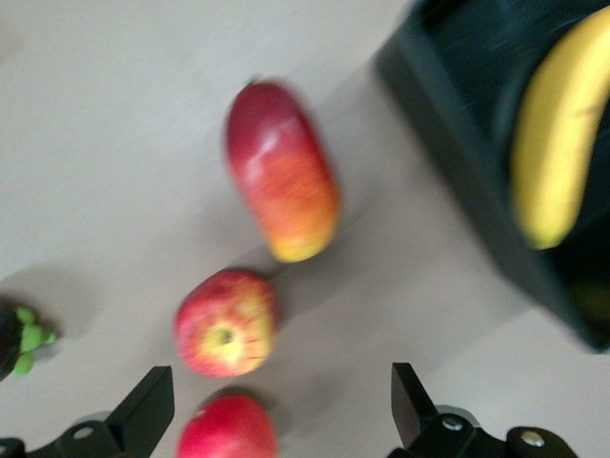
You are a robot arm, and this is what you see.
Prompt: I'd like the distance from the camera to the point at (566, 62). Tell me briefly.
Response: Its depth is about 10.1in.

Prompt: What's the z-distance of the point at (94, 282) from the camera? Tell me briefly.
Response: About 11.1in from the camera.

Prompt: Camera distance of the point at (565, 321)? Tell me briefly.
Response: Its depth is about 9.8in.

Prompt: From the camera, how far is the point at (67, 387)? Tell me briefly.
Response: I'd say 11.9in.

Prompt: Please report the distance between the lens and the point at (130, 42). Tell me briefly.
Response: Roughly 9.5in.

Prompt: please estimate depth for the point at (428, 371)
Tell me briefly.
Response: Maybe 13.3in.

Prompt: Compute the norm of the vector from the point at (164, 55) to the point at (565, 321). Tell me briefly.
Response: They're about 12.8in apart.

